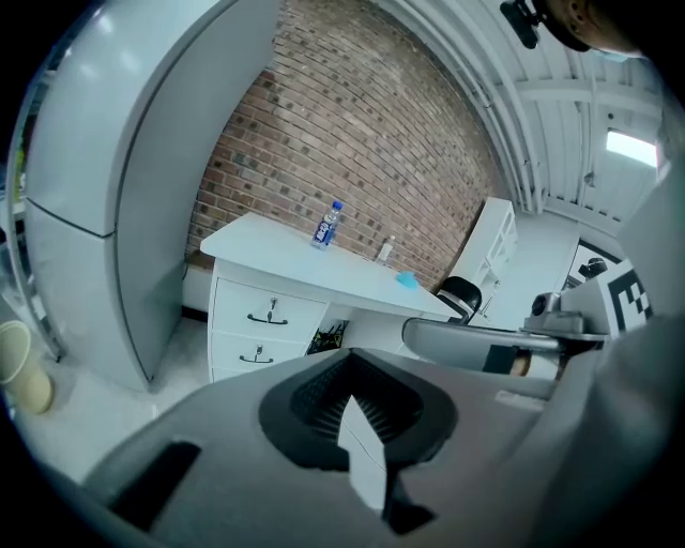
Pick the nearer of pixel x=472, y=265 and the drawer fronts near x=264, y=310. the drawer fronts near x=264, y=310
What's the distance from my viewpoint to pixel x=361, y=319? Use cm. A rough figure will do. 108 centimetres
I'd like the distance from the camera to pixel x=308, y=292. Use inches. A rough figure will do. 17 inches
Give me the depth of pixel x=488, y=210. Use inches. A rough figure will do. 52 inches
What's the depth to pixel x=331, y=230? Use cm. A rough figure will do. 64 centimetres
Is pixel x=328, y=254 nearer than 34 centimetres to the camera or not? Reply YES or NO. NO
